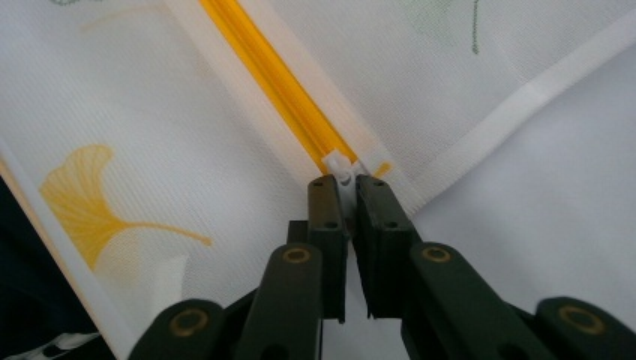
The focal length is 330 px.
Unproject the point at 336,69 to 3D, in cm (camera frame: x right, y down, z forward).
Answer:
(0.8, -4.4, 13.0)

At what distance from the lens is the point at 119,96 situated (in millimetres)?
123

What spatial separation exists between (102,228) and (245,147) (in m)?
0.059

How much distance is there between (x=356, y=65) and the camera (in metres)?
0.129

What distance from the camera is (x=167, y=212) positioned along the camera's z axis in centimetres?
12.1

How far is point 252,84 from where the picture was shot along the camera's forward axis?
0.417 ft

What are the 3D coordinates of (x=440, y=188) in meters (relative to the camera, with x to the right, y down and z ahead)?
(0.047, 0.003, 0.125)

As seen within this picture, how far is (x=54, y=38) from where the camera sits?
0.403 ft

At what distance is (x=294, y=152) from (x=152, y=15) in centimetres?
7.9

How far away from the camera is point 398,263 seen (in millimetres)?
73

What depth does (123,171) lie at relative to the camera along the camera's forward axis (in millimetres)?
121

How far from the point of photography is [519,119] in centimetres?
12.8

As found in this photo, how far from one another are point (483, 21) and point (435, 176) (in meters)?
0.066

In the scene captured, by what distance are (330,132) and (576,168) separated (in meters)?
0.103

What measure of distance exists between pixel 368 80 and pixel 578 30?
0.089m

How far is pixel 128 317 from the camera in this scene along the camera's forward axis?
11.3 cm

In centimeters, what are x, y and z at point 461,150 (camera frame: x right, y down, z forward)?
(5.6, -1.1, 12.6)

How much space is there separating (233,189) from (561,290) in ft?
0.444
